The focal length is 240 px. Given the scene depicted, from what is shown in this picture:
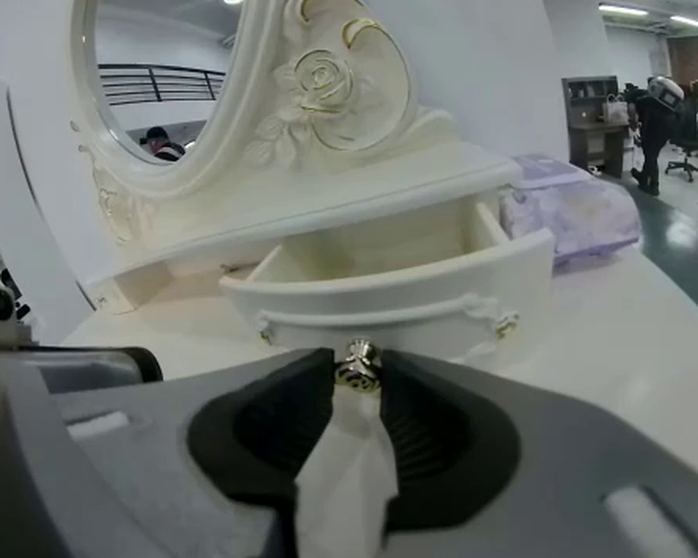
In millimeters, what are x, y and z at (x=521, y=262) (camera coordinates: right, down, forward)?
(76, -5, 90)

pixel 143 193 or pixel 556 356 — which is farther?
pixel 143 193

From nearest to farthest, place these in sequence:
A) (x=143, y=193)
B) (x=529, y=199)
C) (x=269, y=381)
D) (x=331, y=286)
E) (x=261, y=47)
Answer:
(x=269, y=381)
(x=331, y=286)
(x=529, y=199)
(x=261, y=47)
(x=143, y=193)

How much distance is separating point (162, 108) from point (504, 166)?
5.72 meters

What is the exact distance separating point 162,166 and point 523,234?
1.572 ft

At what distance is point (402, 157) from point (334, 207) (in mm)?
135

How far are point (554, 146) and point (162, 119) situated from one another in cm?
559.6

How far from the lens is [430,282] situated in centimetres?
9.8

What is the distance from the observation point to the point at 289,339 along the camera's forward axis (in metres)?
0.13

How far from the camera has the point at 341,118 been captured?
20.9 cm

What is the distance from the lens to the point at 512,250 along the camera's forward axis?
0.09 metres

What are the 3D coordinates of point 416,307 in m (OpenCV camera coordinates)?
(0.030, 0.013, 0.105)

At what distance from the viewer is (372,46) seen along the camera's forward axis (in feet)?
0.52

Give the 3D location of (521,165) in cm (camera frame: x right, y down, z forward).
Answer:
(15.6, -9.7, 16.6)

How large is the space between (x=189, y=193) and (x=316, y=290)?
326 millimetres

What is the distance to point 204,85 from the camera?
3.63 metres

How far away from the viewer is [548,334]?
123mm

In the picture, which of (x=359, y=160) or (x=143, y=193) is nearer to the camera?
(x=359, y=160)

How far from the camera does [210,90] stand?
3.81m

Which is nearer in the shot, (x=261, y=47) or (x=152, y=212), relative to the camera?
(x=261, y=47)

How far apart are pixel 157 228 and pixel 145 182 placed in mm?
98

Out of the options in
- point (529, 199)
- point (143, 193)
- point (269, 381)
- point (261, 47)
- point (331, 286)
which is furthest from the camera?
point (143, 193)

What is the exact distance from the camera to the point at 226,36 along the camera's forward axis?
117.43 inches
